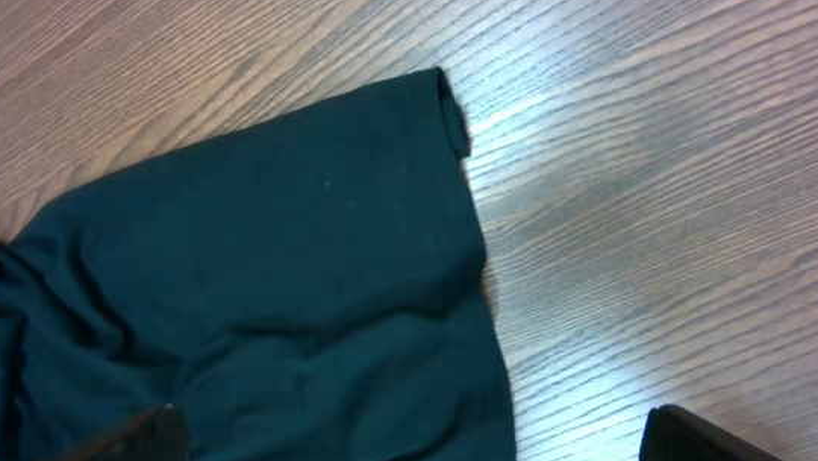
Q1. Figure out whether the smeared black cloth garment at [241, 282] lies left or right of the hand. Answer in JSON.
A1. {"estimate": "left"}

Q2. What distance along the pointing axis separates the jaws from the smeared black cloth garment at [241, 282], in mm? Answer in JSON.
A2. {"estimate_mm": 281}

